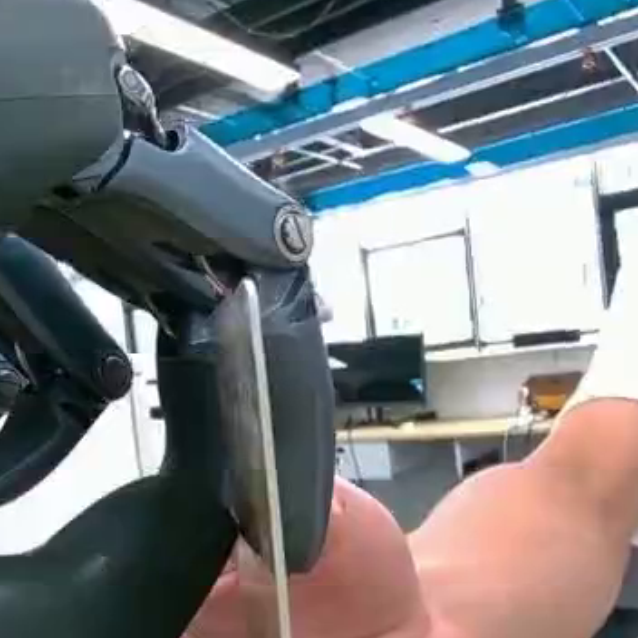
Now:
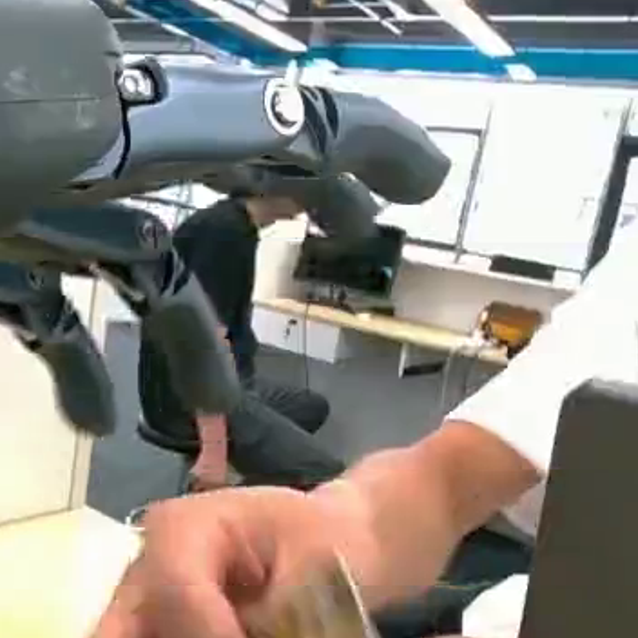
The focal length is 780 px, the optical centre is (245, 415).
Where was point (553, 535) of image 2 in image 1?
out of view
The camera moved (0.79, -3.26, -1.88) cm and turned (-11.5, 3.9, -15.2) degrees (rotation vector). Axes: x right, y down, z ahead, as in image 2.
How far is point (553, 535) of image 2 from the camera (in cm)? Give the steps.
Same point in image 1: out of view, so can't triangulate
Estimated depth: about 15.1 cm
